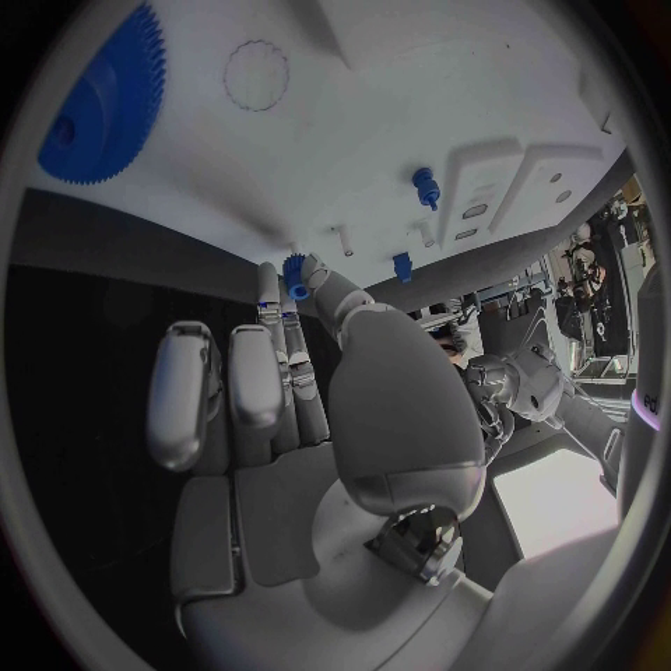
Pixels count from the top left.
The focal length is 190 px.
[INFO] the surface at (333, 168) to the surface at (193, 157) dist (m): 0.069
[INFO] distance from camera to the surface at (446, 162) (m): 0.083
[INFO] the surface at (193, 157) camera depth (m): 0.055
[INFO] camera depth of the surface at (290, 169) (m): 0.080
[INFO] measured depth of the surface at (462, 257) (m): 0.240
